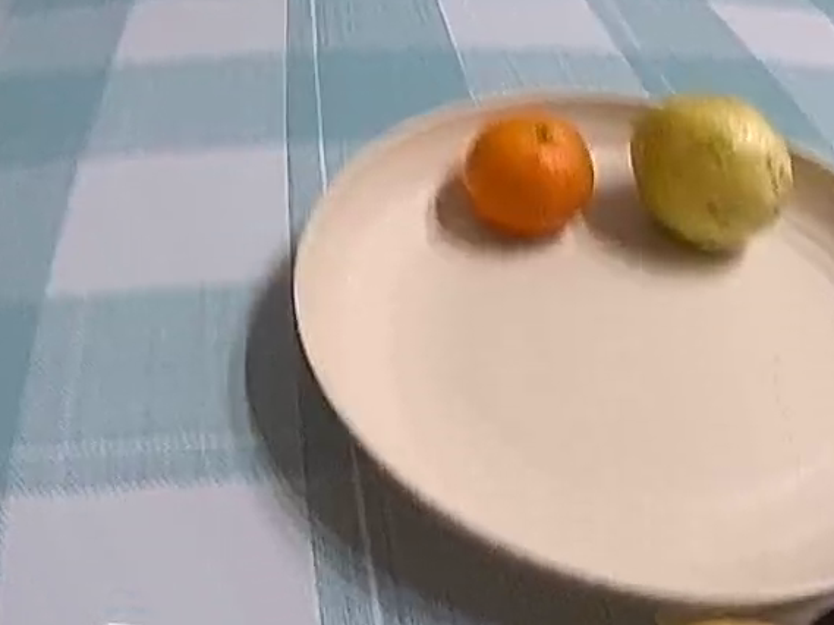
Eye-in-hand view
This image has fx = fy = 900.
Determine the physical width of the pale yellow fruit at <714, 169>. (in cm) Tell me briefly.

Something like 4.6 cm.

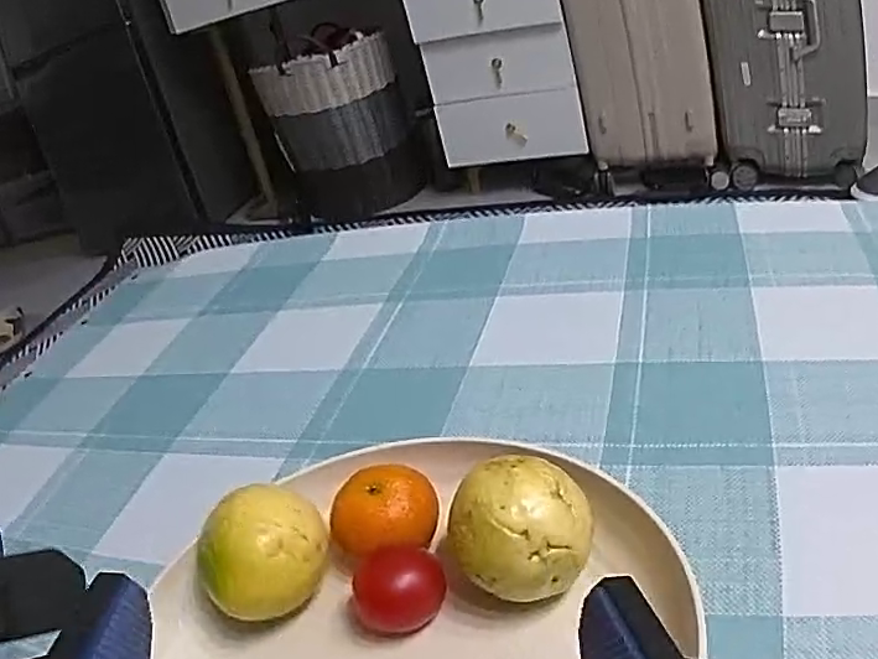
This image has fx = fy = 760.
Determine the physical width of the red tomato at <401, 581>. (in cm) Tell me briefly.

Something like 3.0 cm.

